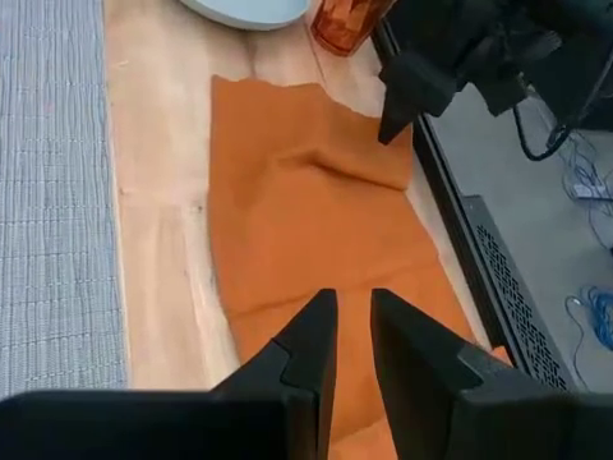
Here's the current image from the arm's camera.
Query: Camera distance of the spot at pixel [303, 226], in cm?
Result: 35.7cm
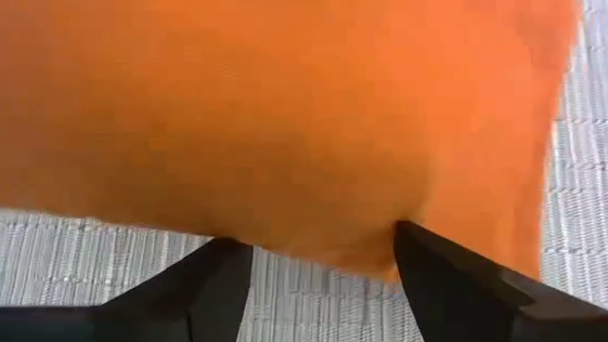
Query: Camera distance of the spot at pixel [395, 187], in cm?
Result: 12.7cm
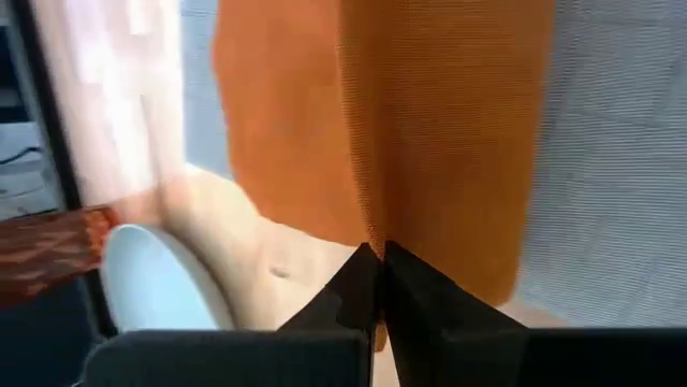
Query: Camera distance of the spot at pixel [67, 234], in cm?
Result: 34.6cm
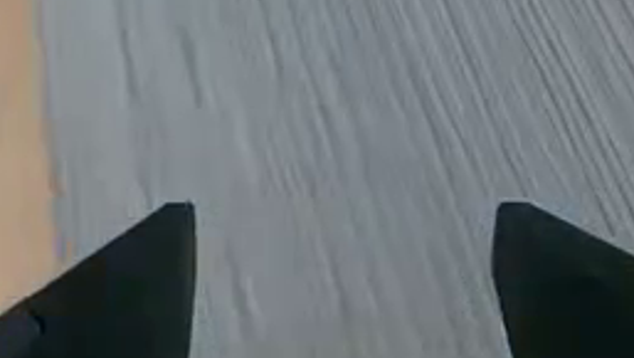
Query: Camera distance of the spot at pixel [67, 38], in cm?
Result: 20.3cm
